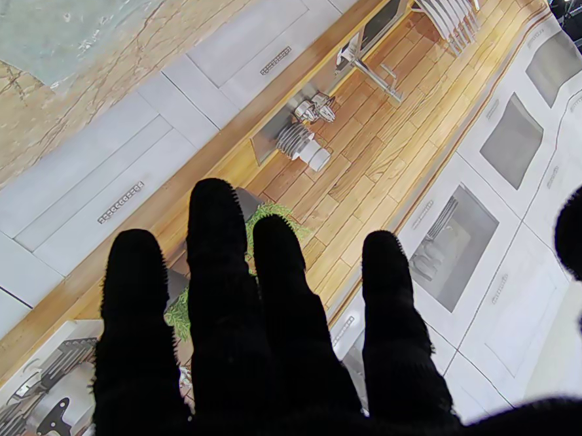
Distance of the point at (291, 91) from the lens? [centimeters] 62.8 centimeters.
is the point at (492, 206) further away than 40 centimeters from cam Yes.
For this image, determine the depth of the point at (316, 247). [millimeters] 587 millimeters.
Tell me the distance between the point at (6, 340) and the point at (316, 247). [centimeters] 43.0 centimeters.
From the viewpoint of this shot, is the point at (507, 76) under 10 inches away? No.
